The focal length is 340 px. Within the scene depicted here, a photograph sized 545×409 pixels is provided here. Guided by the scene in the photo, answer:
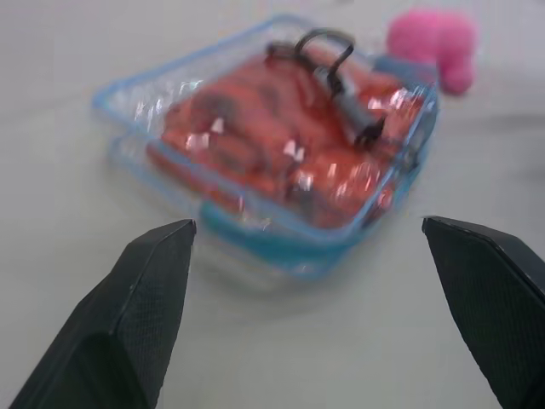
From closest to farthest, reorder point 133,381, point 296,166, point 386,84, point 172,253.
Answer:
point 133,381 → point 172,253 → point 296,166 → point 386,84

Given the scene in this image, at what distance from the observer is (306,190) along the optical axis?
19.9 cm

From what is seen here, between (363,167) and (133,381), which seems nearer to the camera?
(133,381)

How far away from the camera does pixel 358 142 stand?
223mm

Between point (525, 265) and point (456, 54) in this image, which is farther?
point (456, 54)

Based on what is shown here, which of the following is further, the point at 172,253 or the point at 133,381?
the point at 172,253

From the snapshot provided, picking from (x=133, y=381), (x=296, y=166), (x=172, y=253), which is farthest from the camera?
(x=296, y=166)

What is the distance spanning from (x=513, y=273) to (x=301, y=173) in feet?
0.477

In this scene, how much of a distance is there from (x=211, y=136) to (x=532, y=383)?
191 millimetres

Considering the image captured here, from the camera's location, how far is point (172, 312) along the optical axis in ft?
0.256

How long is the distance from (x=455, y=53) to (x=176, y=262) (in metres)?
0.375

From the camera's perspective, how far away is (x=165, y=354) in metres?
0.073

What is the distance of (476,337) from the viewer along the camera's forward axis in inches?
2.90

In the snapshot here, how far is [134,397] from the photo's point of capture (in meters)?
0.062

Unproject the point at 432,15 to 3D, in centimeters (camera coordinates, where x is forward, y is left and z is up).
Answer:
(34.6, -16.6, 19.9)

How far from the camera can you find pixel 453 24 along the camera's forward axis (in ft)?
1.134

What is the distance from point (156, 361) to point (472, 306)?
0.070m

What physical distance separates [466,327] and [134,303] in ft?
0.239

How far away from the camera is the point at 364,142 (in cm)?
22.3

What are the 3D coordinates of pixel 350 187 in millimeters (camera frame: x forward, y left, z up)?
(201, -47, 11)

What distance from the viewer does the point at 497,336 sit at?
6.8cm

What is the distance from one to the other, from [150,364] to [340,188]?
0.154m

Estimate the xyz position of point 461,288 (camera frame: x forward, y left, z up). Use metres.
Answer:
(0.080, -0.045, -0.020)
